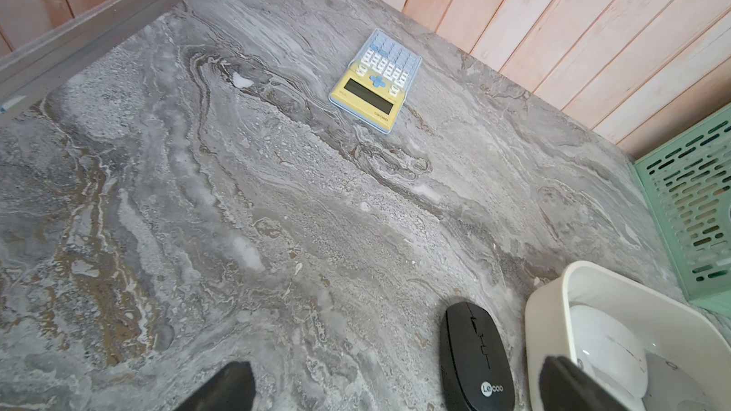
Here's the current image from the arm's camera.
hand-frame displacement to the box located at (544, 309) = 0.140 m right; 0.132 m down; 0.151 m forward
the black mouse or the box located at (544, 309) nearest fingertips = the black mouse
